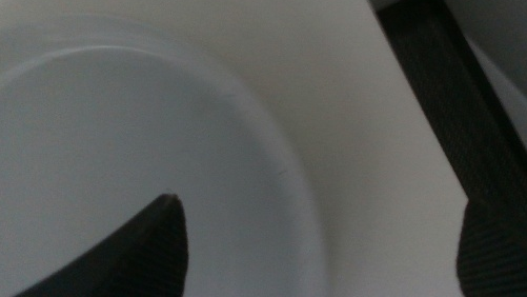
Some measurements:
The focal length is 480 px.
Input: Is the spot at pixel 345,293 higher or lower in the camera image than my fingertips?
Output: Lower.
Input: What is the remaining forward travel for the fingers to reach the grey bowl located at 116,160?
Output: 6.8 centimetres forward.
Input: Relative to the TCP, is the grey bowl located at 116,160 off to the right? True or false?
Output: False.
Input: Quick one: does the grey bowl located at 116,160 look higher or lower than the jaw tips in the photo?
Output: Higher.
